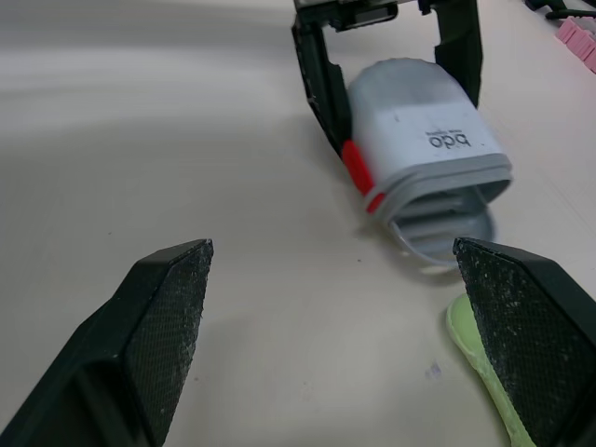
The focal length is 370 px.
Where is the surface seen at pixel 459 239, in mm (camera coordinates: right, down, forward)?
(46, 4, 104)

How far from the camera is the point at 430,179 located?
6.17 inches

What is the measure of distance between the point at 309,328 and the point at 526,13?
0.49m

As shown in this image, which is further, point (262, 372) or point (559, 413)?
point (262, 372)

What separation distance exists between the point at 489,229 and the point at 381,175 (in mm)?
65

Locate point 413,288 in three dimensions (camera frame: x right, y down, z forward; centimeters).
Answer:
(5.2, 2.9, 16.5)

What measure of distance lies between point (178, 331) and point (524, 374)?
0.07 metres

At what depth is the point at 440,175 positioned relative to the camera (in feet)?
0.52

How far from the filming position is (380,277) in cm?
16.7

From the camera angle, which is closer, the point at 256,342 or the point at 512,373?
the point at 512,373

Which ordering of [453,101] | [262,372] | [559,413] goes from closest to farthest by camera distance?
[559,413] → [262,372] → [453,101]

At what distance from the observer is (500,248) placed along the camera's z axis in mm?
87

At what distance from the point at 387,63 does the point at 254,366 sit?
163 millimetres

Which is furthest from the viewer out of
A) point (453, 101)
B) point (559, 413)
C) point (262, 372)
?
point (453, 101)

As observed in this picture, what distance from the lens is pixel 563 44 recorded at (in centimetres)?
39.7

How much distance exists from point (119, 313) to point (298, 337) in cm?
9.0

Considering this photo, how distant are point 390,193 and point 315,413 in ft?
0.31

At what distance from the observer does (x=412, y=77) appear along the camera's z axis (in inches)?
7.39

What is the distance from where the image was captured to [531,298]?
6.9cm

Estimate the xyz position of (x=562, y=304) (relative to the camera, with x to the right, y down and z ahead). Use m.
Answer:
(0.046, 0.014, 0.063)

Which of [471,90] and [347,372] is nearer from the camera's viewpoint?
[347,372]

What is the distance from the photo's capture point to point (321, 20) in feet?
0.56

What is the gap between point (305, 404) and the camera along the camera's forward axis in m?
0.13
